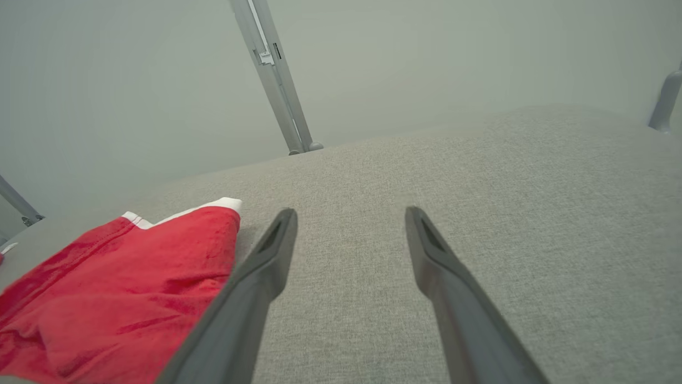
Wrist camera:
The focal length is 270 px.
lens-to-surface at column 543, row 55 distance - 626 mm
farthest of the surface at column 293, row 31 and the surface at column 189, row 166 - the surface at column 189, row 166
sensor-to-surface at column 217, row 12 distance - 602 mm
the surface at column 419, row 94 range from camera - 690 mm
